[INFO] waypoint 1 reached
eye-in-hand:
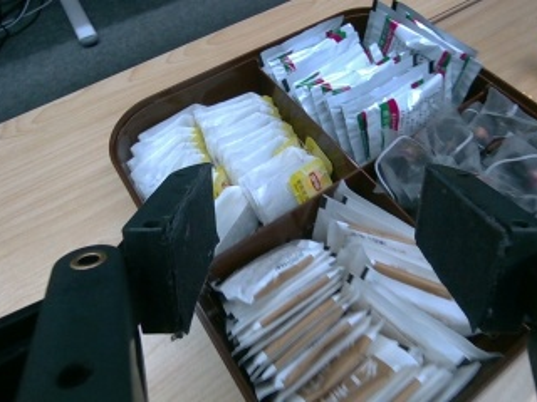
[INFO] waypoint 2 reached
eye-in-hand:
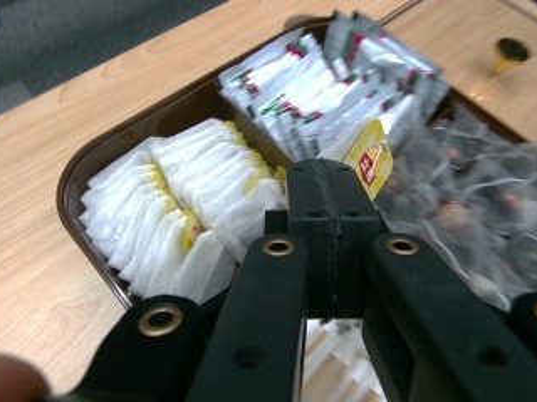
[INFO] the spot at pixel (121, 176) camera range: 23 centimetres
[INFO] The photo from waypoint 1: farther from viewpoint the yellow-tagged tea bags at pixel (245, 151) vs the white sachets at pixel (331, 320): The yellow-tagged tea bags
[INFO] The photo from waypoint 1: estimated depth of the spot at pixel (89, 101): 35 centimetres
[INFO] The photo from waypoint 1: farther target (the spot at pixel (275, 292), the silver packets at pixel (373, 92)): The silver packets at pixel (373, 92)
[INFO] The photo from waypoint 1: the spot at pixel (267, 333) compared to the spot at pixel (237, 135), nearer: The spot at pixel (267, 333)
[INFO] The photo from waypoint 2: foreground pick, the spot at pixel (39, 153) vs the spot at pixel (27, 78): The spot at pixel (39, 153)
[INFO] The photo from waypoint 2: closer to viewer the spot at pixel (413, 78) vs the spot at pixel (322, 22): The spot at pixel (413, 78)
